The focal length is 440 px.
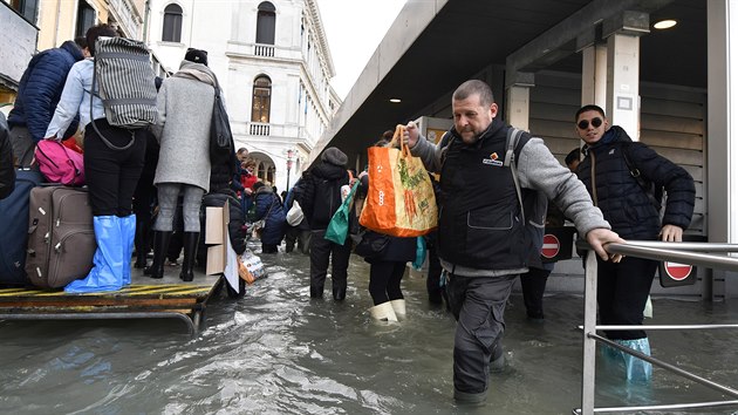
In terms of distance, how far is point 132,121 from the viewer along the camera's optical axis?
10.6ft

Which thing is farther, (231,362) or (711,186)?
(711,186)

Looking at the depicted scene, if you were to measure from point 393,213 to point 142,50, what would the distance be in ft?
7.90

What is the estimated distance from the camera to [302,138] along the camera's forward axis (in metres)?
35.1

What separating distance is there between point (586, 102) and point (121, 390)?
5.60 m

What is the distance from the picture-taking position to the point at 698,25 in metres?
5.80

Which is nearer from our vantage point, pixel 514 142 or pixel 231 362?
pixel 514 142

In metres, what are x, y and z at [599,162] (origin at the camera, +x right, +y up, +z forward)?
(1.67, 0.33, 3.16)

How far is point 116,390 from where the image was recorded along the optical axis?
2367mm

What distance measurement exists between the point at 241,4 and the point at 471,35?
110 ft

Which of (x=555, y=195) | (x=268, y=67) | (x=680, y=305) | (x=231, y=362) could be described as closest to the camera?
(x=555, y=195)

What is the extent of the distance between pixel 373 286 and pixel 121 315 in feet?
6.81

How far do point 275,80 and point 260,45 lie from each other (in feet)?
9.75

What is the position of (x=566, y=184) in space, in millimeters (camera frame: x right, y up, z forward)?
(1029, 119, 2270)

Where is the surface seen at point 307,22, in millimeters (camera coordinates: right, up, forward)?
(-5391, 16174, 38156)

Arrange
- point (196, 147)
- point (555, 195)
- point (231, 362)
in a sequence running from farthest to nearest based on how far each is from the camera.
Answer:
1. point (196, 147)
2. point (231, 362)
3. point (555, 195)

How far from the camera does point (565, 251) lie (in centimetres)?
452

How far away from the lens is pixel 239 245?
14.9 ft

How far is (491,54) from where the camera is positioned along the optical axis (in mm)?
6711

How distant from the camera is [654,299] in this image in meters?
6.04

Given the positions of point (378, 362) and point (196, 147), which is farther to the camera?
point (196, 147)

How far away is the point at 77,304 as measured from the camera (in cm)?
308

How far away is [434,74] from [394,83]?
2.88 feet
